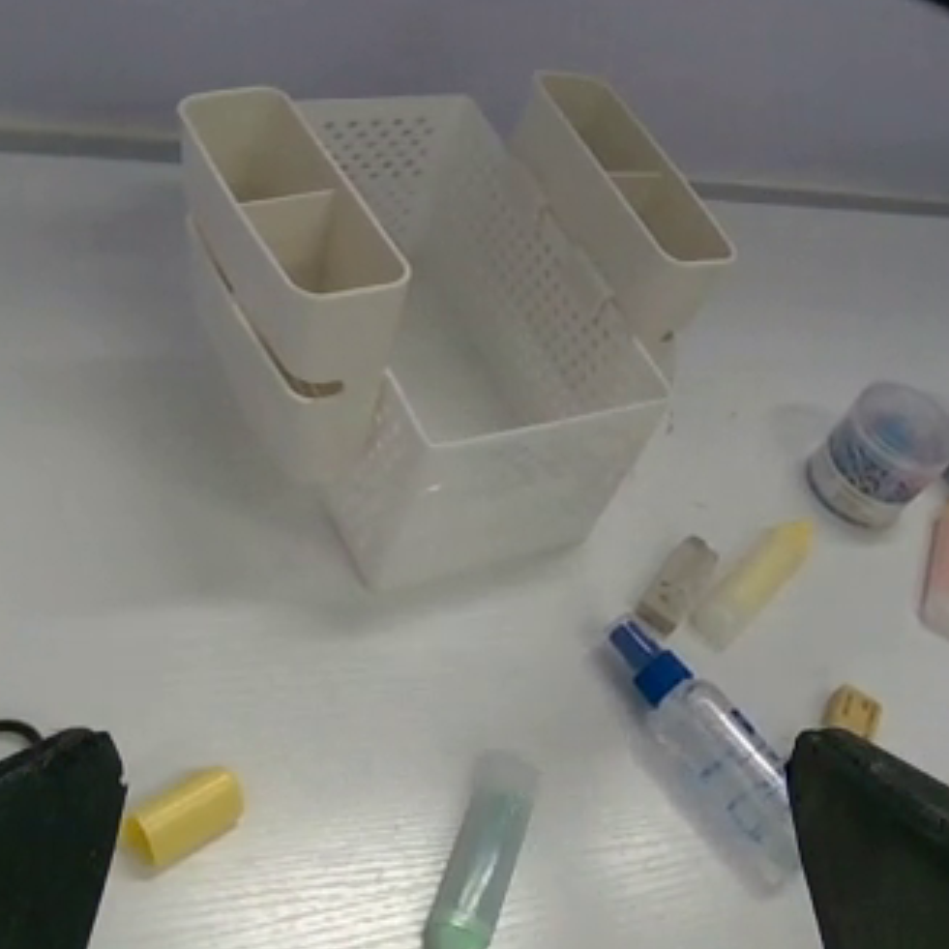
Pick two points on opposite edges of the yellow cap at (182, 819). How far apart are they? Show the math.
Real size ≈ 4.2 cm
Endpoints: (136, 849), (240, 784)
Size in pixels = sqrt((240 - 136)^2 + (849 - 784)^2) = 123 px
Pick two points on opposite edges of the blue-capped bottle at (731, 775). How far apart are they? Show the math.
Real size ≈ 11.0 cm
Endpoints: (661, 645), (785, 875)
Size in pixels = sqrt((785 - 661)^2 + (875 - 645)^2) = 261 px
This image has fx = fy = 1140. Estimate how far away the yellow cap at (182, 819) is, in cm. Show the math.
Depth = focal length * real size / size in pixels = 1140 * 4.2 / 123 = 38.9 cm
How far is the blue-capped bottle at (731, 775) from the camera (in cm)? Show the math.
Depth = focal length * real size / size in pixels = 1140 * 11.0 / 261 = 48.0 cm
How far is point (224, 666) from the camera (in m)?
0.456
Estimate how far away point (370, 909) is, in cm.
42.1
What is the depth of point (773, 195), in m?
0.776
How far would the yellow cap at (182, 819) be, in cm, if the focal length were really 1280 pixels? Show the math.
Depth = focal length * real size / size in pixels = 1280 * 4.2 / 123 = 43.7 cm
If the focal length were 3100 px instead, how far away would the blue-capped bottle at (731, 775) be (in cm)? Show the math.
Depth = focal length * real size / size in pixels = 3100 * 11.0 / 261 = 130.7 cm
